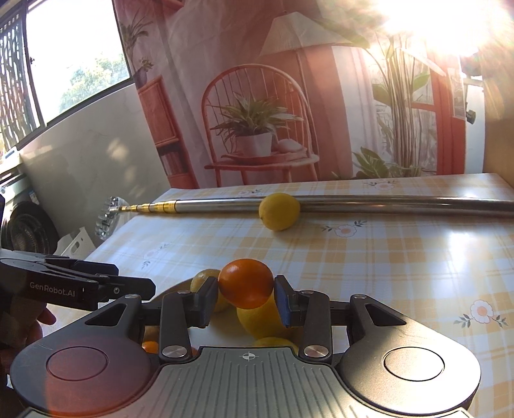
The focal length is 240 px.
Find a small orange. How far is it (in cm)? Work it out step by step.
Position in the image: (245, 282)
Opposite edges: (246, 258), (246, 309)
Apparent size = 309 − 258 = 51 px
Actual size ≈ 3.1 cm
Distance from the camera = focal length × actual size / apparent size = 240 × 3.1 / 51 = 14.6 cm
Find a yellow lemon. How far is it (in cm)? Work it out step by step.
Position in the image: (279, 209)
Opposite edges: (258, 211), (299, 211)
Apparent size = 299 − 258 = 41 px
Actual size ≈ 6.0 cm
Distance from the camera = focal length × actual size / apparent size = 240 × 6.0 / 41 = 35.1 cm
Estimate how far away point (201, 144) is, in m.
0.921
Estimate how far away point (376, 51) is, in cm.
45.5
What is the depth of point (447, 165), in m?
0.507
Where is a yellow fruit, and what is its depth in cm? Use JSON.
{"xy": [263, 321], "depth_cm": 17.8}
